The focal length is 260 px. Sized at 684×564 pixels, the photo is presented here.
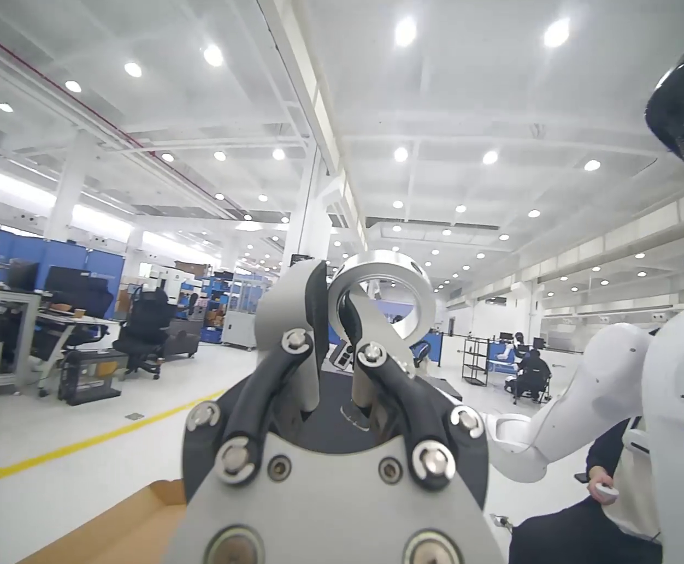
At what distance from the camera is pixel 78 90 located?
13.889 ft

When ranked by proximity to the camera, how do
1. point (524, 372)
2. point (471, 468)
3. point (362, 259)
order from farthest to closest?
point (524, 372) → point (362, 259) → point (471, 468)

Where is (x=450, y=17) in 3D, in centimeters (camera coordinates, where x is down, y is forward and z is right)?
(-314.8, 294.6, 129.0)

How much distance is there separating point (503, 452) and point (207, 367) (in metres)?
4.508

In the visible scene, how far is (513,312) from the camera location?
23.790 ft

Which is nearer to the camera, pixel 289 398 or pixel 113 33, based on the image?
pixel 289 398

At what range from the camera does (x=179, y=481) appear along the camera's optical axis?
0.562 metres

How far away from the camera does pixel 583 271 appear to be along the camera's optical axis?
661.6 cm

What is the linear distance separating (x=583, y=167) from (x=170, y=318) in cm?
749.6

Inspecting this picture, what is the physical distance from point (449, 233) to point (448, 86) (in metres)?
4.148

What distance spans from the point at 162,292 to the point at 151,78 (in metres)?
3.568

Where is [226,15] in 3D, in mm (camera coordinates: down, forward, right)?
(-3366, 3059, -1454)

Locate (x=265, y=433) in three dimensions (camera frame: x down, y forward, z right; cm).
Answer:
(3.9, 6.6, -2.0)

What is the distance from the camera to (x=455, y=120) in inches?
167.32

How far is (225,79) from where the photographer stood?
12.764 feet

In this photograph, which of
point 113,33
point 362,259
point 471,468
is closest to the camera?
point 471,468

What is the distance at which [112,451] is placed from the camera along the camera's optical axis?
1.620m

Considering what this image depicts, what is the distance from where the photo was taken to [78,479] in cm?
128.5

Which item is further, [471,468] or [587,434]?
[587,434]

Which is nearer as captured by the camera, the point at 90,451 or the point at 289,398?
the point at 289,398

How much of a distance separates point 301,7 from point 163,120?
3.423 meters

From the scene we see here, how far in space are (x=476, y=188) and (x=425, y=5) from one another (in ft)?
11.955

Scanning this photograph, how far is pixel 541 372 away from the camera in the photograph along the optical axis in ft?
15.895
